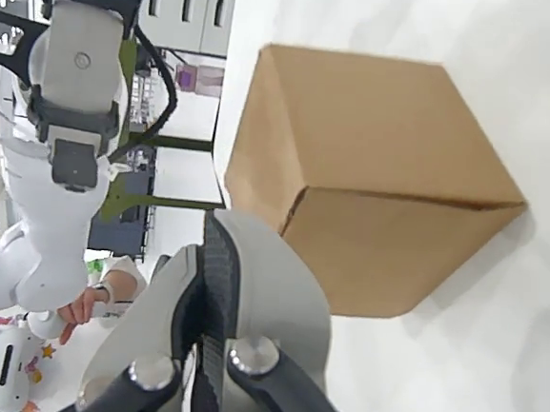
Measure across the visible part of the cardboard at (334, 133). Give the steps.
Actual span: about 11.6 cm
Edges: (262, 51), (455, 270)
Span in the image = sqrt((455 - 262)^2 + (270 - 51)^2) = 292 px
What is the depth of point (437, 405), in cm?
18.7
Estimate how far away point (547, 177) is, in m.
0.140
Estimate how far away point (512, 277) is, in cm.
15.3
